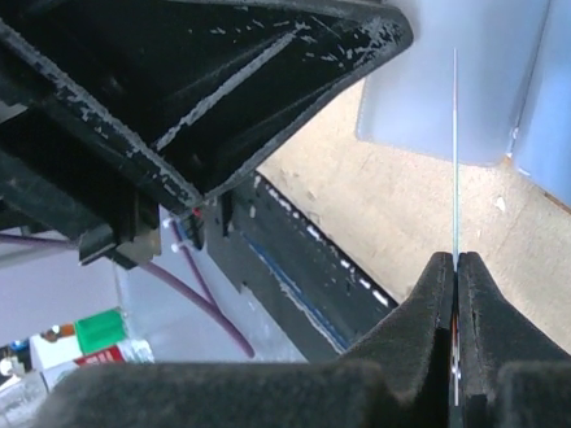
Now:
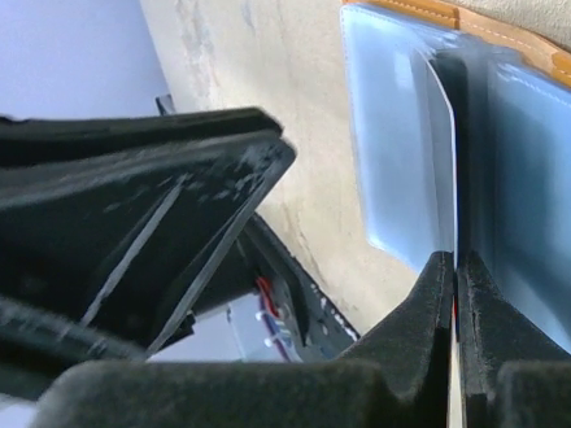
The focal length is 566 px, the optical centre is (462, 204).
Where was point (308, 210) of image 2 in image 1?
hidden
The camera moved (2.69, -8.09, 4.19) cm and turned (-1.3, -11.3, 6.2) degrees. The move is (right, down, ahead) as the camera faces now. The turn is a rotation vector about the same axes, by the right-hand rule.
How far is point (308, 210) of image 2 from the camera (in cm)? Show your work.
Same point in image 1: hidden, so can't triangulate
Depth by eye ≈ 34.1 cm
